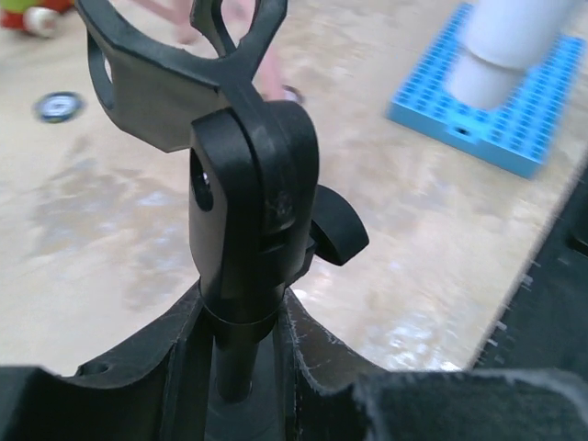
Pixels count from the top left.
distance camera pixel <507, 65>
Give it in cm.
14.5
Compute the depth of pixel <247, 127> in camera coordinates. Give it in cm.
6.7
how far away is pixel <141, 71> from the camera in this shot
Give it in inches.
3.0
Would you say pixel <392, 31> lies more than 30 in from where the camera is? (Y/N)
N
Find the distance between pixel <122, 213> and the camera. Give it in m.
0.288
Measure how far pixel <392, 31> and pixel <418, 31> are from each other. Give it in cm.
2.9
